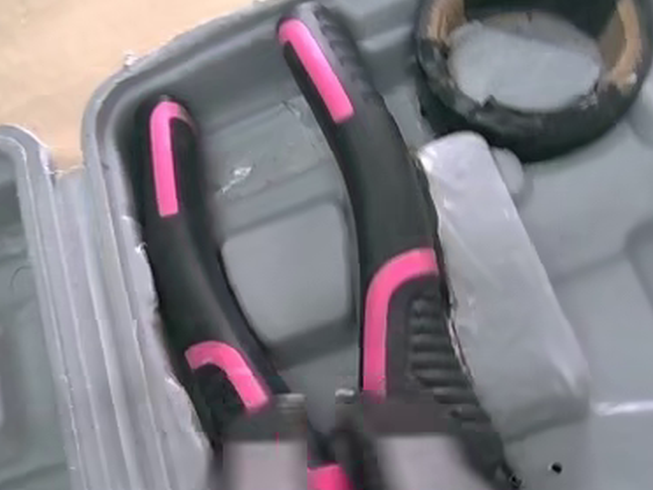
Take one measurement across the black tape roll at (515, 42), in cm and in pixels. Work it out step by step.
Actual span: about 4.5 cm
Endpoints: (419, 12), (642, 83)
Span in the image = sqrt((642 - 419)^2 + (83 - 12)^2) = 234 px
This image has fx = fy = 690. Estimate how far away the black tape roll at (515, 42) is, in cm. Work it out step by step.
Depth = focal length * actual span / span in the image = 690 * 4.5 / 234 = 13.3 cm
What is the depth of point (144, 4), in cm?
18.9
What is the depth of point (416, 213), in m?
0.13
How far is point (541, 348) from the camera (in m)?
0.12
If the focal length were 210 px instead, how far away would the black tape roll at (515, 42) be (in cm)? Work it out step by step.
Depth = focal length * actual span / span in the image = 210 * 4.5 / 234 = 4.0 cm
